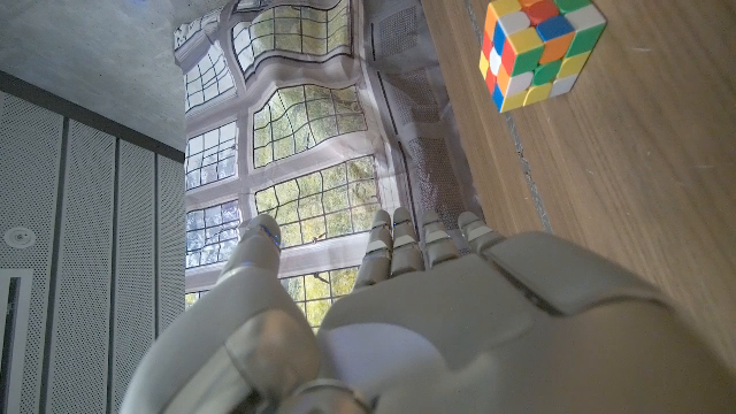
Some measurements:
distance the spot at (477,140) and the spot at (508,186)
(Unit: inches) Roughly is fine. 5 inches.
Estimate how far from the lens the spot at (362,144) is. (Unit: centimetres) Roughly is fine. 60 centimetres.
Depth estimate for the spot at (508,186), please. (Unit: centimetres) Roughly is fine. 39 centimetres.
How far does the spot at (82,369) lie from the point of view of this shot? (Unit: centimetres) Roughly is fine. 100 centimetres.
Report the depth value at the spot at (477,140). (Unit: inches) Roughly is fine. 19 inches.
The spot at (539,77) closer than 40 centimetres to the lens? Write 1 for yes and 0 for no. 1
